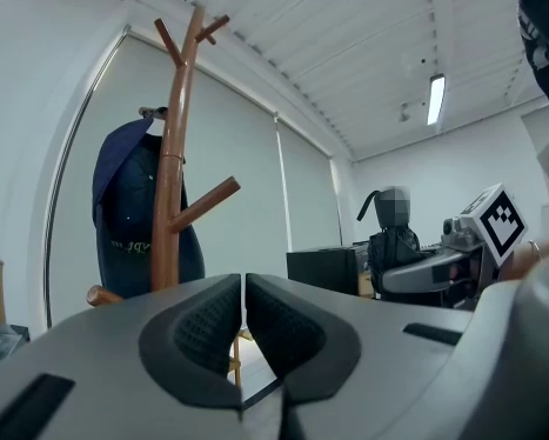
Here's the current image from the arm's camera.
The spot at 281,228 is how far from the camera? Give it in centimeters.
177.8 cm

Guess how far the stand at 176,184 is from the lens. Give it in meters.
0.202 m

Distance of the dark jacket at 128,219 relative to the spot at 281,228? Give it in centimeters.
162.0 cm

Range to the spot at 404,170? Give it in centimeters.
350.1 cm

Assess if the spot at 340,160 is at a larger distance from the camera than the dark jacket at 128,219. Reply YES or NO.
YES

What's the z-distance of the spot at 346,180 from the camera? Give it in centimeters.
340.2 cm

